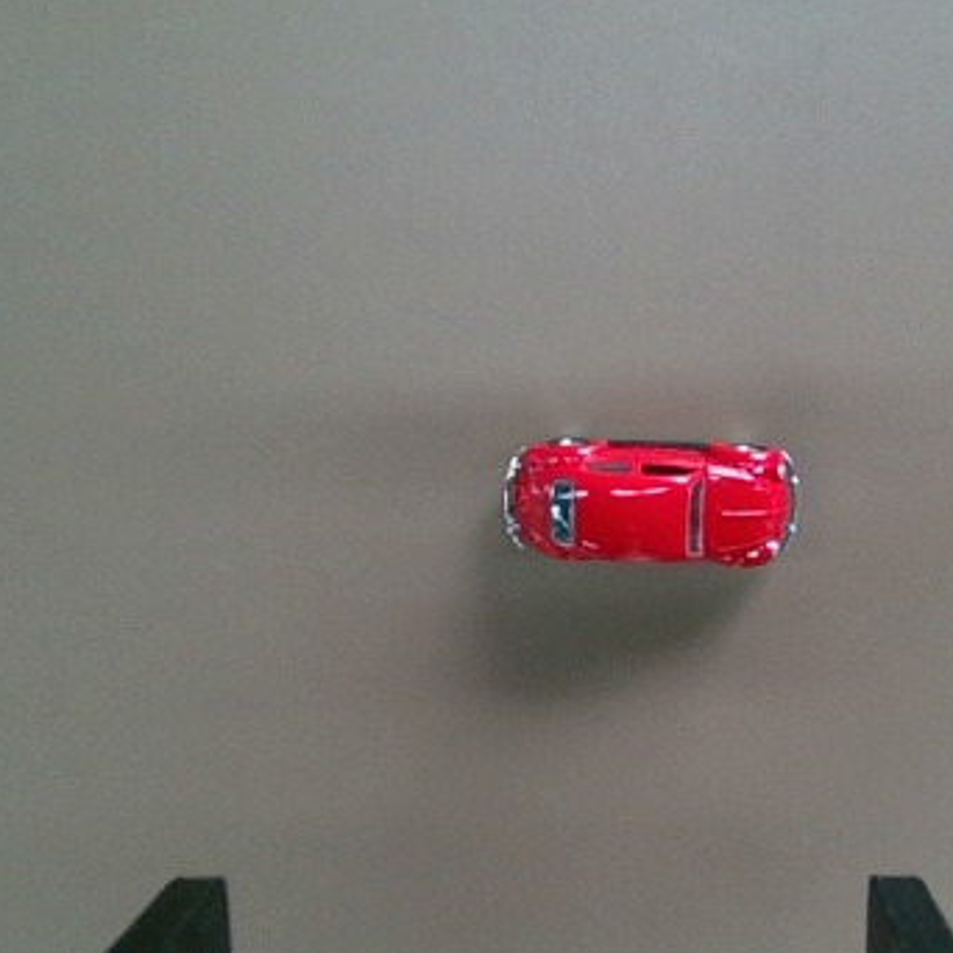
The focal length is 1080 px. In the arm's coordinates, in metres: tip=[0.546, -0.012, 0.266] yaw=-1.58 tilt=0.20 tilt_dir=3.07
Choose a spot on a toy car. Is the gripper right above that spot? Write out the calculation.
Toy car: at (606, 500)
Going straight down, the gripper lands at: (597, 479)
Offset right in the image ≈ 0.004 m
Offset up in the image ≈ -0.007 m
Image right, in the arm's axes = (cos(yaw), sin(yaw)) = (cos(-1.58), sin(-1.58)) = (-0.009, -1.000)
Image up, in the arm's axes = (-sin(yaw), cos(yaw)) = (1.000, -0.009)
Move = offset right * image right + offset up * image up = 0.004 * (-0.009, -1.000) + (-0.007) * (1.000, -0.009) = (-0.007, -0.004) m
New position = tip + move = (0.546, -0.012) + (-0.007, -0.004) = (0.539, -0.016) m
Distance to move = sqrt((-0.007)^2 + (-0.004)^2) = 0.008 m
Lined up (within 0.02 m)? 0.008 < 0.02, so yes
